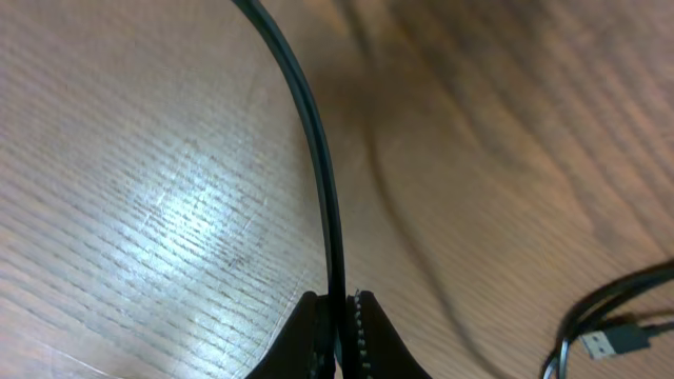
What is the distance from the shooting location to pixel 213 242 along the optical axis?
0.156m

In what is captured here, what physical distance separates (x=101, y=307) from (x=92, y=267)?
20 millimetres

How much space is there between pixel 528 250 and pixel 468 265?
0.034 meters

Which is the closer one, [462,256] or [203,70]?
[203,70]

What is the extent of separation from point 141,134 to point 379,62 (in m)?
0.104

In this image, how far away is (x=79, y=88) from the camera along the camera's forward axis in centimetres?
13.4

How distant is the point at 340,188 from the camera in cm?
15.8

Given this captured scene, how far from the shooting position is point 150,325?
0.162 metres

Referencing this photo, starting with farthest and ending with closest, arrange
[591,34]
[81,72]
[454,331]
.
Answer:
[454,331] → [591,34] → [81,72]

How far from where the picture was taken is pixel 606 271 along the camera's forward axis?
0.617ft

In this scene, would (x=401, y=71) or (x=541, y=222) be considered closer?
(x=401, y=71)

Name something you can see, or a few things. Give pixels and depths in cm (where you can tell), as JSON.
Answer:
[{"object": "USB plug", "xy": [616, 340], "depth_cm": 18.9}, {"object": "black cable", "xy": [316, 137]}]

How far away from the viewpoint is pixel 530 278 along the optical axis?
18.3 centimetres

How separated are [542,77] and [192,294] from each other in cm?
19.3

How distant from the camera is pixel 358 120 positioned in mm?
151

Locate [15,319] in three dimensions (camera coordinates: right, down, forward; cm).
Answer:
(-14.7, 5.9, 15.3)

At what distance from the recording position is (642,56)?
16.0 cm

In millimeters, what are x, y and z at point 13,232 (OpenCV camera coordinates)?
(-139, 18, 144)
